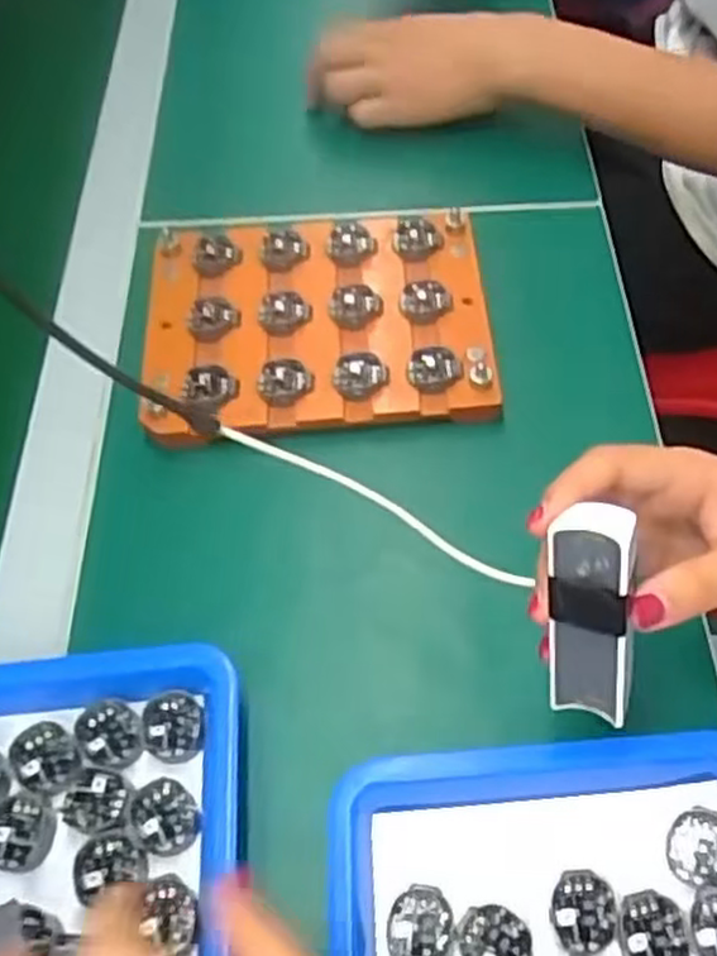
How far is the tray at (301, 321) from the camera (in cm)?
50.2
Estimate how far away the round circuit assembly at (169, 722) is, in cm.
37.0
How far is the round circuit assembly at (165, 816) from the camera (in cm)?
35.2
